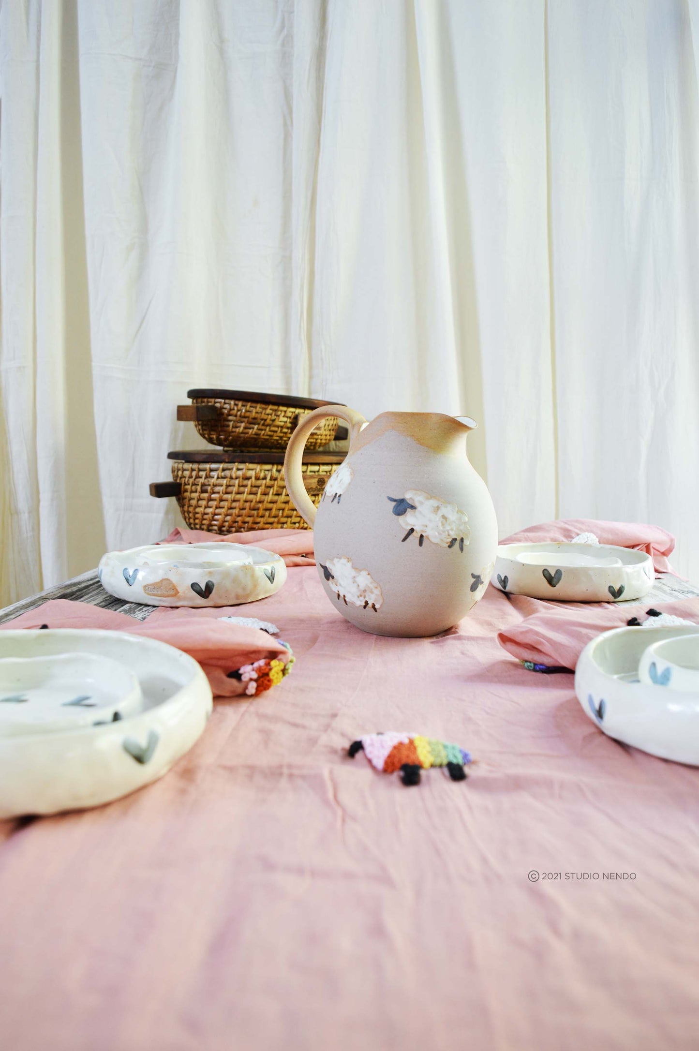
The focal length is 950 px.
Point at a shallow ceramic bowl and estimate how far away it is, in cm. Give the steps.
Position in the image: (193, 573)
Edges: (99, 573), (286, 575)
Apparent size = sqrt((286 - 99)^2 + (575 - 573)^2) = 187 px
Physical size: about 17.2 cm
Distance = focal length * physical size / apparent size = 950 * 17.2 / 187 = 87.4 cm
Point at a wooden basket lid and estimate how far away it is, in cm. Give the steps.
Position in the image: (249, 455)
Edges: (167, 455), (344, 457)
Apparent size = sqrt((344 - 167)^2 + (457 - 455)^2) = 177 px
Physical size: about 24.2 cm
Distance = focal length * physical size / apparent size = 950 * 24.2 / 177 = 129.9 cm
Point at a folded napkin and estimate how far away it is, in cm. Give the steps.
Position in the image: (603, 535)
Edges: (500, 541), (673, 543)
Apparent size = sqrt((673 - 500)^2 + (543 - 541)^2) = 173 px
Physical size: about 19.5 cm
Distance = focal length * physical size / apparent size = 950 * 19.5 / 173 = 107.1 cm
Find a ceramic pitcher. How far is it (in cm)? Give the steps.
Position in the image: (399, 523)
Edges: (351, 409), (431, 634)
Apparent size = sqrt((431 - 351)^2 + (634 - 409)^2) = 239 px
Physical size: about 18.9 cm
Distance = focal length * physical size / apparent size = 950 * 18.9 / 239 = 75.1 cm
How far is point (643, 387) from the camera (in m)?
1.477
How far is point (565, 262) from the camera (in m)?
1.483
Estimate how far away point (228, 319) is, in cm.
154.6
